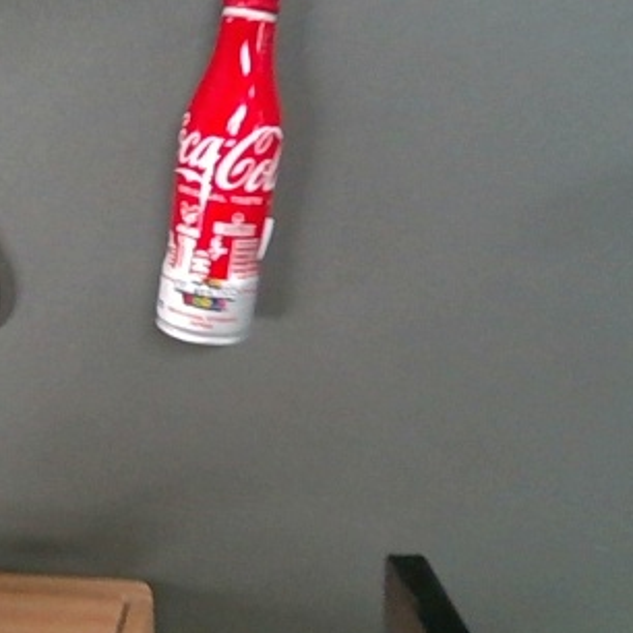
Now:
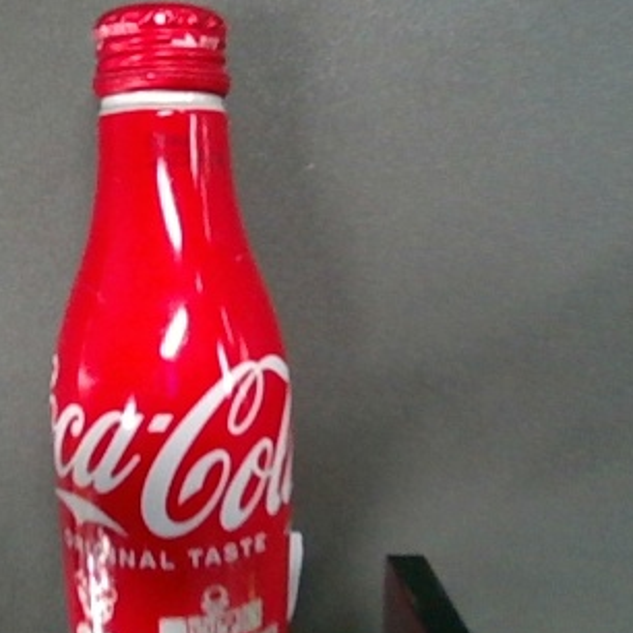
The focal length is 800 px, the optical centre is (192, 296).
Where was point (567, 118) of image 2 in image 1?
[428, 47]
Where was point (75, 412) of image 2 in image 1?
[195, 135]
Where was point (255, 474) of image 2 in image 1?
[262, 172]
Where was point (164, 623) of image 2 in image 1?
[216, 224]
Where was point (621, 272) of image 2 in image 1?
[438, 123]
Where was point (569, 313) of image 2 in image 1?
[412, 138]
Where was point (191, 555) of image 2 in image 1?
[232, 198]
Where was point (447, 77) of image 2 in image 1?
[378, 18]
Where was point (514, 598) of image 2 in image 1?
[363, 266]
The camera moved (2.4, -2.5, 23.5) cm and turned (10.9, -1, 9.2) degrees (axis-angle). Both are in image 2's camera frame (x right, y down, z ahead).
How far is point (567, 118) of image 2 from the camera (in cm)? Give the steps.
Same point in image 1: (428, 47)
Lens distortion: small
With the camera's turn undone = (428, 47) rotated by (-10.9, 1, -9.2) degrees = (403, 171)
Disparity in x = 403 - 567 = -164 px
Pixels from centre = 403 - 192 = 211 px
Depth = (focal length * move right - pixels from centre * move ahead) / disparity = (800 * 2.4 - 211 * 23.5) / (-164) = (1920 - 4958.5) / (-164) = -3038.5 / (-164) = 18.5 cm
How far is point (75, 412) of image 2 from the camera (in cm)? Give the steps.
Same point in image 1: (195, 135)
Lens distortion: small
With the camera's turn undone = (195, 135) rotated by (-10.9, 1, -9.2) degrees = (196, 289)
Disparity in y = 289 - 412 = -123 px
Pixels from centre = 289 - 296 = -7 px
Depth = (focal length * move down - pixels from centre * move ahead) / disparity = (800 * (-2.5) - (-7) * 23.5) / (-123) = (-2000 - (-164.5)) / (-123) = -1835.5 / (-123) = 14.9 cm
